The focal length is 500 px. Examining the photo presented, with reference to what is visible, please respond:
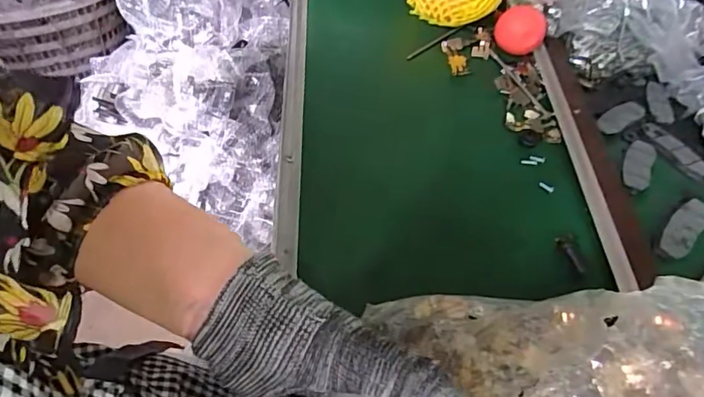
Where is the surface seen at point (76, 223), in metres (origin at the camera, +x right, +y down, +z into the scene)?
(-0.143, 0.013, 0.247)

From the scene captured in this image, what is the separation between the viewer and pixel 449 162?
0.52 meters

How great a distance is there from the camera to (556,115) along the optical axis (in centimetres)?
51.8

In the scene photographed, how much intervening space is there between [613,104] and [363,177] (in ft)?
0.90

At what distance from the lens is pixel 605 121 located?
53.2cm

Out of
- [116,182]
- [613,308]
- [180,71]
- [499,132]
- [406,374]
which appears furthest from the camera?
[180,71]

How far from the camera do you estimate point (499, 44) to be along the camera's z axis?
1.830ft

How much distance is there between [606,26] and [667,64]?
7.3cm

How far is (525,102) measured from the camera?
522 mm

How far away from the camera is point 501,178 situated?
0.48 m

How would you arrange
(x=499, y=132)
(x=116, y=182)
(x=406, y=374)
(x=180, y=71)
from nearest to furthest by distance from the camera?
(x=406, y=374) → (x=116, y=182) → (x=499, y=132) → (x=180, y=71)

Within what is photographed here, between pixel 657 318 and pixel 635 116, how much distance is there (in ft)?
1.12

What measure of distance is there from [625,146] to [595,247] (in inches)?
5.51

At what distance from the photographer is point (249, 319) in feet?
0.70

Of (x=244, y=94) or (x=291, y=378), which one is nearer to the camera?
(x=291, y=378)

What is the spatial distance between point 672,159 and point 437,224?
235mm

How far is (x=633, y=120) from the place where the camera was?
1.780 feet

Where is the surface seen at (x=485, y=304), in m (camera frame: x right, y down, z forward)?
(0.090, 0.072, 0.353)

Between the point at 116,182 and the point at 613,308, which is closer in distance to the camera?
the point at 116,182

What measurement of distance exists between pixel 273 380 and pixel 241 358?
0.055 feet

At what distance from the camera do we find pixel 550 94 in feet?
1.76

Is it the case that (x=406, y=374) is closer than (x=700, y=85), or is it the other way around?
(x=406, y=374)

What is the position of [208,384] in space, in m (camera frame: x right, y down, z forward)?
(-0.132, 0.169, 0.452)
